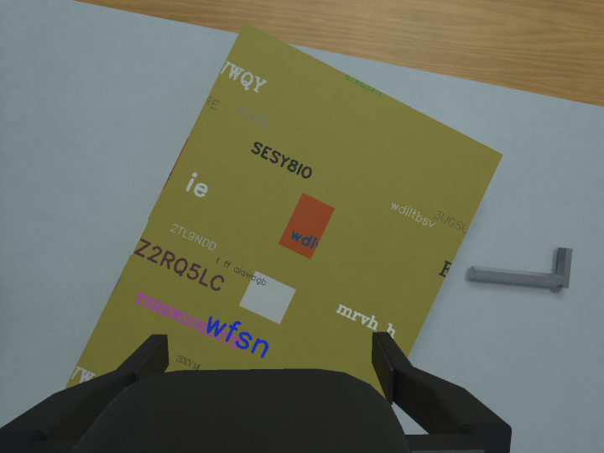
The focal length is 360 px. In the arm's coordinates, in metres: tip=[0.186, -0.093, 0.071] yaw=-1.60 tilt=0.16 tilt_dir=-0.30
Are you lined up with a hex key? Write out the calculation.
Hex key: pixel (528, 276)
Where the gripper would land: (273, 311)
Offset right in the picture ≈ 0.163 m
Offset up in the picture ≈ 0.015 m
Picture right, in the arm's axes = (cos(yaw), sin(yaw)) = (cos(-1.60), sin(-1.60)) = (-0.029, -1.000)
Picture up, in the arm's axes = (-sin(yaw), cos(yaw)) = (1.000, -0.029)
Move = offset right × picture right + offset up × picture up = 0.163 × (-0.029, -1.000) + 0.015 × (1.000, -0.029) = (0.010, -0.163) m
New position = tip + move = (0.186, -0.093) + (0.010, -0.163) = (0.196, -0.256) m
Length of the move = √(0.010² + (-0.163)²) = 0.163 m
Lined up (within 0.02 m)? 0.163 ≥ 0.02, so no
